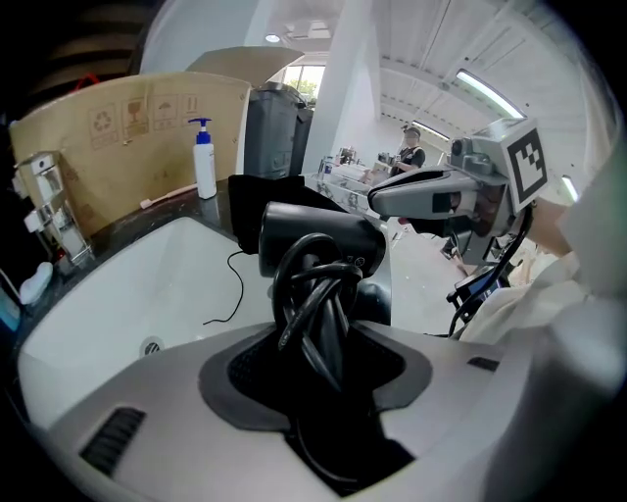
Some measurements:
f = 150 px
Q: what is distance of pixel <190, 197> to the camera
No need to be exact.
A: I'd say 27 cm.
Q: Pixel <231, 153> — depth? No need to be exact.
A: Roughly 36 cm.
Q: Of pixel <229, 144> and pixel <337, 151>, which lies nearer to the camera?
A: It's pixel <229, 144>.
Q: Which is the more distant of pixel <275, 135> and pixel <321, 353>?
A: That would be pixel <275, 135>.
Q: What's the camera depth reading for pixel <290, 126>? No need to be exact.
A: It's roughly 88 cm from the lens.
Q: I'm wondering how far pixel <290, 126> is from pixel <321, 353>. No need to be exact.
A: ~125 cm
